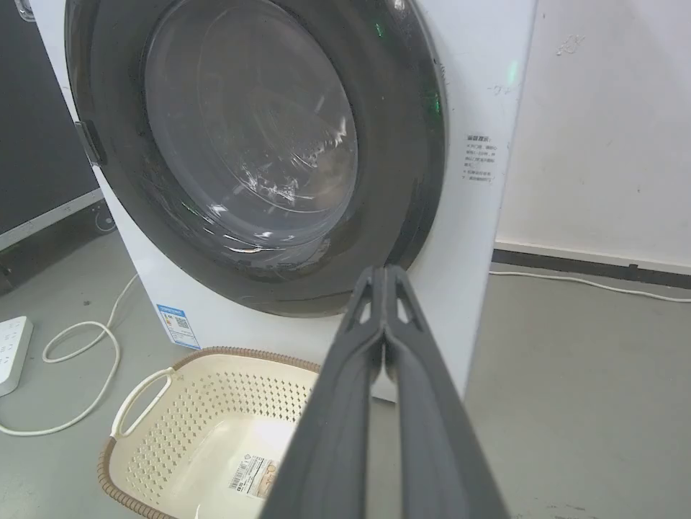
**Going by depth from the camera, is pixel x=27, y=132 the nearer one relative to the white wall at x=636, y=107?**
Nope.

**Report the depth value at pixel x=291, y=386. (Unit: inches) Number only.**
23.2

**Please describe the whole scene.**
A white front-loading washing machine with a dark round door stands on a grey floor near a white wall. A cream basket with a brown rim sits in front of it, and a white cable and part of a power strip lie to the left. The dark jaws of a gripper reach in from the bottom of the view.

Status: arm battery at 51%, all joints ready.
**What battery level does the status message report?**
51%

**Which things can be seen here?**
There is a washing machine, a cream basket, white cables, part of a power strip, a grey floor, a white wall and the gripper's jaws.

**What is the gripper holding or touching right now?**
The gripper doesn't appear to be holding anything, as its jaws look closed with nothing between them.

